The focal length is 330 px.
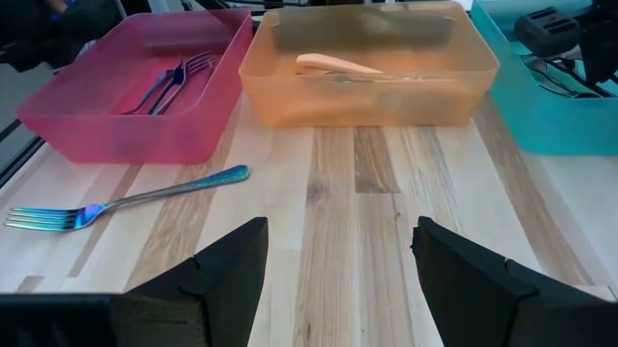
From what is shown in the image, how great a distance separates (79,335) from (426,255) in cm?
8.2

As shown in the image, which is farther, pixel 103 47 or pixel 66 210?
pixel 103 47

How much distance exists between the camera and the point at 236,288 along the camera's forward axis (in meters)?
0.07

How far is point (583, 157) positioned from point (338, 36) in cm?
32.5

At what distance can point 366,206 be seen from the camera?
0.925 feet

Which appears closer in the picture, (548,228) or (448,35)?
(548,228)

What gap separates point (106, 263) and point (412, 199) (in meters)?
0.26

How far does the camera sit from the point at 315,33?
0.46 metres

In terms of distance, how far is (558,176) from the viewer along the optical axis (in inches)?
11.34

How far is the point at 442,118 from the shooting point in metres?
0.34

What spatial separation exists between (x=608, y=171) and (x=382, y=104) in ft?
0.69

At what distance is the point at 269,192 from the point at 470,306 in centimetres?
24.2

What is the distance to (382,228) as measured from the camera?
0.27 metres

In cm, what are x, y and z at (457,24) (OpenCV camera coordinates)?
(18.6, -18.7, 40.5)

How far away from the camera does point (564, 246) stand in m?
0.24

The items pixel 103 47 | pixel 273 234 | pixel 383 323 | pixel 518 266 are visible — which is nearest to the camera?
pixel 518 266

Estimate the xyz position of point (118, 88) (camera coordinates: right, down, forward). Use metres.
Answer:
(-0.260, -0.116, 0.443)

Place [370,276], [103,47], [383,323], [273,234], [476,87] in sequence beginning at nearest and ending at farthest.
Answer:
[383,323], [370,276], [273,234], [476,87], [103,47]

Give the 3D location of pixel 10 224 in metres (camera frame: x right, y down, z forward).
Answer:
(-0.259, 0.044, 0.279)

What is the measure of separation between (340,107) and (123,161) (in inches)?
9.33

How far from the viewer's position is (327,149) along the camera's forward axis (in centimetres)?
33.7

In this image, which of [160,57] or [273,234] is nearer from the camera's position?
[273,234]

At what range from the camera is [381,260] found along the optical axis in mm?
245
